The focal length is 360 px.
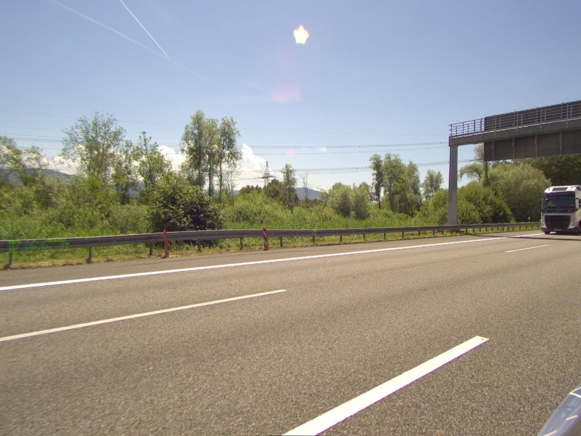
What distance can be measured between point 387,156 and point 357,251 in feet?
200

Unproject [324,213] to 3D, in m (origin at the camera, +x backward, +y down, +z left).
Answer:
(-39.21, -0.45, -3.70)

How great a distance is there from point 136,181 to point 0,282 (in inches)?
1557

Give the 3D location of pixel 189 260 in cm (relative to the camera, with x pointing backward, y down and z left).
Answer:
(-1149, 130, 322)

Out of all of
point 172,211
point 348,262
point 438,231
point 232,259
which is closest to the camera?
point 348,262

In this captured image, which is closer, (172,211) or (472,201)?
(172,211)

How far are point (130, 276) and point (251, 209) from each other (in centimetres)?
2492

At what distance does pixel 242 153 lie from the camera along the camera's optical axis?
140 feet

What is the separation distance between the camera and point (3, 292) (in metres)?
6.95

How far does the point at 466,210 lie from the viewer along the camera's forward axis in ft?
129

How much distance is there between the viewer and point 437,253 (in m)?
13.6

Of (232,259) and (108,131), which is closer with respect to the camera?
(232,259)

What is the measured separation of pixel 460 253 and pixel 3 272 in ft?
47.2

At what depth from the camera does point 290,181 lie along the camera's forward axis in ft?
222

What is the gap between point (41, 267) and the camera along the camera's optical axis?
10045 millimetres

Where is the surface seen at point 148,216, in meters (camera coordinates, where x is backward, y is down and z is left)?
(-15.91, -0.09, 6.26)

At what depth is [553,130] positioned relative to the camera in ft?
84.5

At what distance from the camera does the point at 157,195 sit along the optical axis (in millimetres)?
16480

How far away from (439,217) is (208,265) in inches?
1621

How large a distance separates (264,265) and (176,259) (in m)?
3.33

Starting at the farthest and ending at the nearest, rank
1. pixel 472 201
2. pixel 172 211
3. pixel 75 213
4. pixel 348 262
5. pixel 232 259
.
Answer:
pixel 472 201 > pixel 75 213 > pixel 172 211 > pixel 232 259 > pixel 348 262

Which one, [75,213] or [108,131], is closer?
[75,213]

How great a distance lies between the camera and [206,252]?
1373 centimetres
